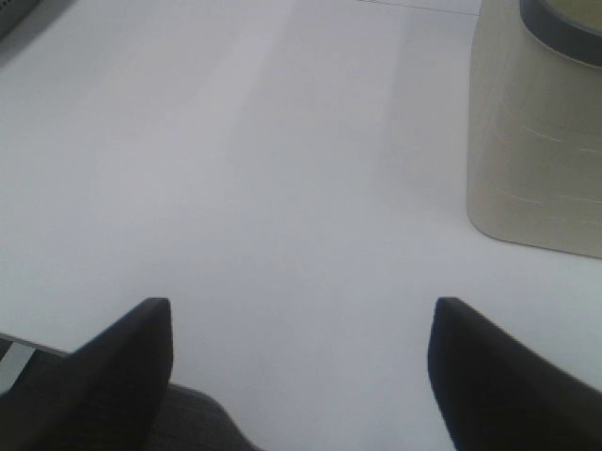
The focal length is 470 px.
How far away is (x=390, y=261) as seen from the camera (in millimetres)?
415

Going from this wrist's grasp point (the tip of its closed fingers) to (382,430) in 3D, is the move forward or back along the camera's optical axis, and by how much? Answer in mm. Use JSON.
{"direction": "forward", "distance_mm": 211}

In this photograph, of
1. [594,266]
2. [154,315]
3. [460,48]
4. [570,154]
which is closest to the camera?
[154,315]

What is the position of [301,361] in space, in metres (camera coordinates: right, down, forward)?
(0.000, 0.117, 0.362)

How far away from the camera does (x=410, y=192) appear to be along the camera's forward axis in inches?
18.25

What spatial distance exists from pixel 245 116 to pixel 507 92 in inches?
11.67

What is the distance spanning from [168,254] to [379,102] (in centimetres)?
29.3

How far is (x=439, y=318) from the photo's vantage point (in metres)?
0.115

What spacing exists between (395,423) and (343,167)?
246 mm

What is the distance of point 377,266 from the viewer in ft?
1.353

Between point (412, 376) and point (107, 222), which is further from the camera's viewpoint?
point (107, 222)

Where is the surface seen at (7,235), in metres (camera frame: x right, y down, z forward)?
(-0.269, 0.024, 0.436)

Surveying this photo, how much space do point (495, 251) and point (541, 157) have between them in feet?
0.389

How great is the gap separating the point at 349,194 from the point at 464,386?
0.365m

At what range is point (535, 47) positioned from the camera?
27.3 centimetres

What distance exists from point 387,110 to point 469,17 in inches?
9.08

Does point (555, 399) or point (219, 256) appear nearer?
point (555, 399)

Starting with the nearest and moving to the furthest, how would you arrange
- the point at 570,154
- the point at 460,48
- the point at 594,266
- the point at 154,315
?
the point at 154,315 → the point at 570,154 → the point at 594,266 → the point at 460,48

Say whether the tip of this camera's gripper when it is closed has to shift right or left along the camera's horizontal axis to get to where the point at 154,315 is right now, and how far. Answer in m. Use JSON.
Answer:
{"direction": "left", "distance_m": 0.033}

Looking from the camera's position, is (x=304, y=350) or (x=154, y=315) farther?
(x=304, y=350)

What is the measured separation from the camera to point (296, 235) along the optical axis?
43.3 cm

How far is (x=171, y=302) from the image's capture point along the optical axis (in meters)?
0.393

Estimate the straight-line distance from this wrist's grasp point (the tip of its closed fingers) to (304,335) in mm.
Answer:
263

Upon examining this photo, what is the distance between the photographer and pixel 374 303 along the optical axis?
1.279 feet

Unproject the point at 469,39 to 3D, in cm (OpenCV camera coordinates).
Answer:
(22.0, -22.1, 61.9)

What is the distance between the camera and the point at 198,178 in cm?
47.6

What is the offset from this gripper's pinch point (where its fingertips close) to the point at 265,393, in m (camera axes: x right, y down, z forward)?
(-0.026, 0.104, 0.227)
